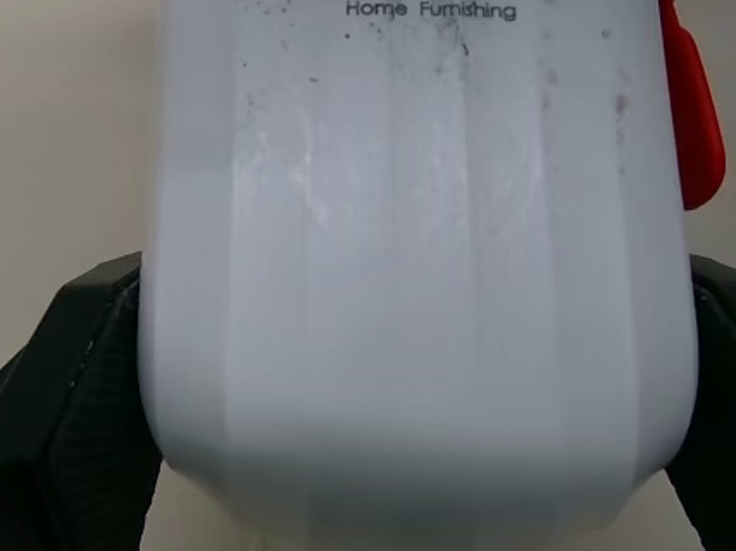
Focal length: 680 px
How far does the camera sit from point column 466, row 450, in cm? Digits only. 6
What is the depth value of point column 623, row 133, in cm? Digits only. 7
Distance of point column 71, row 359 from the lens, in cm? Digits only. 7
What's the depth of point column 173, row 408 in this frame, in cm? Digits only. 7
